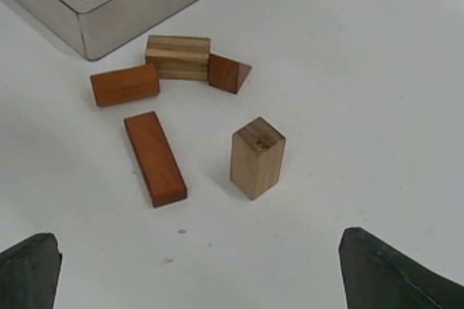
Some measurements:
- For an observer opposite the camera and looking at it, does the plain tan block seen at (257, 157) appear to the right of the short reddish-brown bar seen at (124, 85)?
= no
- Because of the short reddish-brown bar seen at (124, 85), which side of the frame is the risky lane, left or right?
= left
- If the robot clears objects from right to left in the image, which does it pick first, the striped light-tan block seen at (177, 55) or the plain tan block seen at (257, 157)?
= the plain tan block
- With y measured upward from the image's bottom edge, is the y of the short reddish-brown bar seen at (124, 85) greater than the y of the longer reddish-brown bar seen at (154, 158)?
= yes
